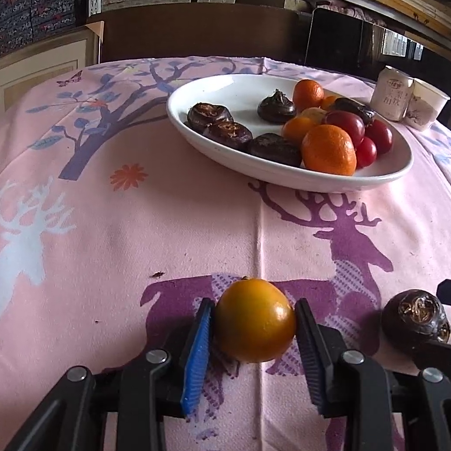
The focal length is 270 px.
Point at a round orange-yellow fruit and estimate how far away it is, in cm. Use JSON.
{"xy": [253, 316], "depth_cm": 10.4}
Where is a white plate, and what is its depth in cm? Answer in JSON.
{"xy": [239, 93], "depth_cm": 31.1}
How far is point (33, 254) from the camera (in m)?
0.14
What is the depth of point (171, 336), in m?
0.09
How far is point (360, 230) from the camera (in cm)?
19.4
